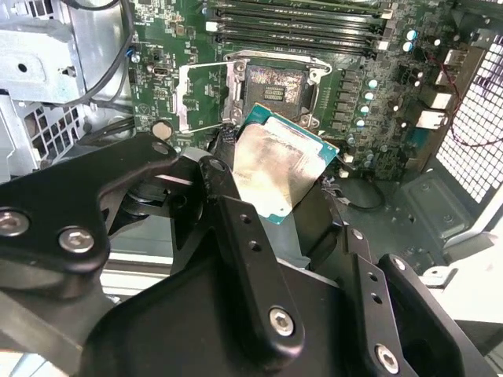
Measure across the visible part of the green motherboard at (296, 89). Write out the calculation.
True size ≈ 30.0 cm
Edge pixels: (132, 89), (448, 89)
Size in pixels = 448 - 132 = 316 px
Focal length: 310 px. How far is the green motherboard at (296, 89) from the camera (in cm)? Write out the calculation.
Depth = focal length * true size / size in pixels = 310 * 30.0 / 316 = 29.4 cm
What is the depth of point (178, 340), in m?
0.057
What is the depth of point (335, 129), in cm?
32.9
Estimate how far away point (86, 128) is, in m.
0.347
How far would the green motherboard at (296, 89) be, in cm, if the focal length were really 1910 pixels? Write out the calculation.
Depth = focal length * true size / size in pixels = 1910 * 30.0 / 316 = 181.3 cm
